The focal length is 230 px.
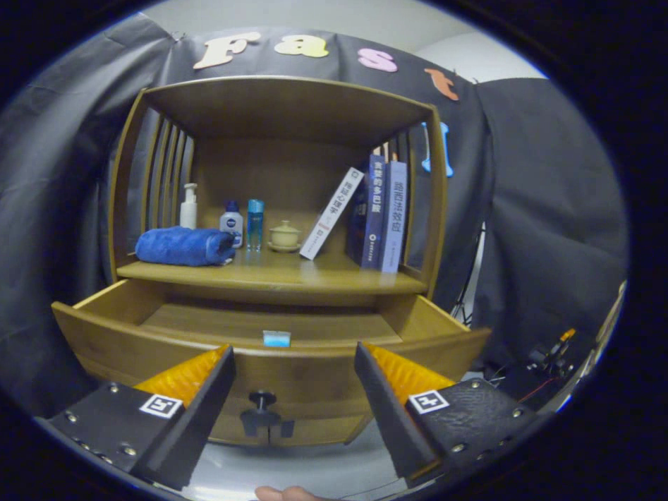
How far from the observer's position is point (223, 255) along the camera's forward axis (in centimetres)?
38.2

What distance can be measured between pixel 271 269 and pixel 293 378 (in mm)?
244

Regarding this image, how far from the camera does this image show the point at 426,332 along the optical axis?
333 millimetres

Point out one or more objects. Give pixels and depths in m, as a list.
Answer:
- folded blue towel [184, 246]: 0.317 m
- small lidded cup [285, 235]: 0.543 m
- wooden cabinet [277, 180]: 0.617 m

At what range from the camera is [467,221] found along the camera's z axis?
88.1 cm

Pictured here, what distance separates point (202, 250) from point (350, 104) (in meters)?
0.42

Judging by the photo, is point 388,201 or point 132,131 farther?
point 388,201

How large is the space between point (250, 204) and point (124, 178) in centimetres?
31.7

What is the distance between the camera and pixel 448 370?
0.731 ft

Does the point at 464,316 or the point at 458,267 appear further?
the point at 464,316

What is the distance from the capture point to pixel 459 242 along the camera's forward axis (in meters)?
0.89

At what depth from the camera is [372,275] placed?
416mm

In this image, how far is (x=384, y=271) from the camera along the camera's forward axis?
452 mm

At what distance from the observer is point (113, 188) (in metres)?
0.22

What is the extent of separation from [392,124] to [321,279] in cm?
42.7

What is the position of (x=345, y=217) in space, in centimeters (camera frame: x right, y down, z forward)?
(3.4, -10.7, 65.1)

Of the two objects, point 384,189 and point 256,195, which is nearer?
point 384,189

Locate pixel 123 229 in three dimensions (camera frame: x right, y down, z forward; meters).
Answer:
(-0.337, -0.046, 0.257)
